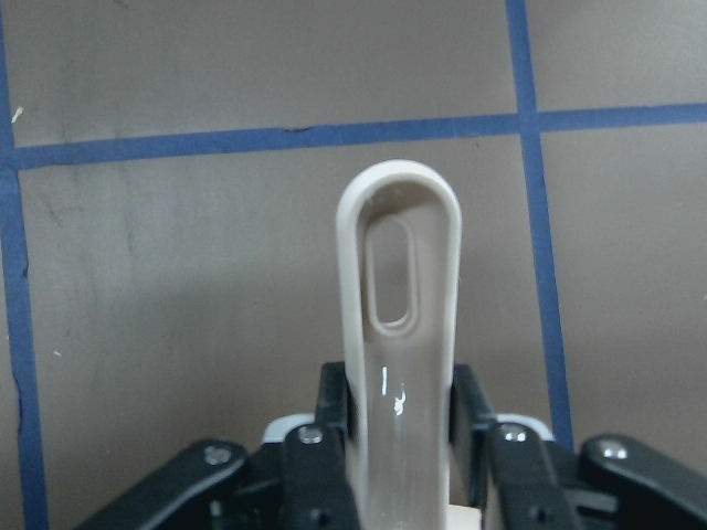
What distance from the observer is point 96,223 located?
0.227 meters

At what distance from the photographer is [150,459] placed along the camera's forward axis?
22.5cm

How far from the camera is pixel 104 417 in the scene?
0.224 m

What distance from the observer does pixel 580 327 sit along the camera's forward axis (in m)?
0.246

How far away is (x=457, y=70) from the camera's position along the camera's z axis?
24.5cm

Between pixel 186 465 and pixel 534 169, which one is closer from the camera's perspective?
pixel 186 465

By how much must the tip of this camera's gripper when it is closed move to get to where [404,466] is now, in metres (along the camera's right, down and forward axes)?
(0.002, 0.026, 0.004)

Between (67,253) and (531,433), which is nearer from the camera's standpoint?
(531,433)

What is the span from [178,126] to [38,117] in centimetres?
6.0

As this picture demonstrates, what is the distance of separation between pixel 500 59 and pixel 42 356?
9.77 inches

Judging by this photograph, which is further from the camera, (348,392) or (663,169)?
(663,169)

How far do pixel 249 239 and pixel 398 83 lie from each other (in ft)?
0.330

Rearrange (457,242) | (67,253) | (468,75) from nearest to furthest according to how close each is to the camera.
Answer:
1. (457,242)
2. (67,253)
3. (468,75)

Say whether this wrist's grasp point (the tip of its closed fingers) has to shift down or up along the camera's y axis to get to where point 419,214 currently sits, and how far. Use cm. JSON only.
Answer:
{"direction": "up", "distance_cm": 5.2}

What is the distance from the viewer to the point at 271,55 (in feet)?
0.777

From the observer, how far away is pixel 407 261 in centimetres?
22.8

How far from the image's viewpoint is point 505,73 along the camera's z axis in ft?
0.812

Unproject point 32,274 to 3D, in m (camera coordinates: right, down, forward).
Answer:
(-0.143, 0.005, 0.223)

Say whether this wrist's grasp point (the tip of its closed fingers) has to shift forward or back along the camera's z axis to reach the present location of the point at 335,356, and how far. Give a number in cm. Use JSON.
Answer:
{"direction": "forward", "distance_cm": 7.5}

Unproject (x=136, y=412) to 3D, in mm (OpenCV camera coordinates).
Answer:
(-99, 65, 225)

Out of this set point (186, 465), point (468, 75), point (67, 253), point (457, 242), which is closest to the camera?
point (186, 465)

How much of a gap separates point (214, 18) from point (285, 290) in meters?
0.129

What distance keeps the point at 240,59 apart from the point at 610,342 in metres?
0.219

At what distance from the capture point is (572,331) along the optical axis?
246 mm

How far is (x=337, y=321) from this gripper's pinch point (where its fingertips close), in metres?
0.080

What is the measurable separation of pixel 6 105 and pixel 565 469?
0.843 ft

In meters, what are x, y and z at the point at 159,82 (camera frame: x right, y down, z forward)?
(-0.091, -0.082, 0.232)
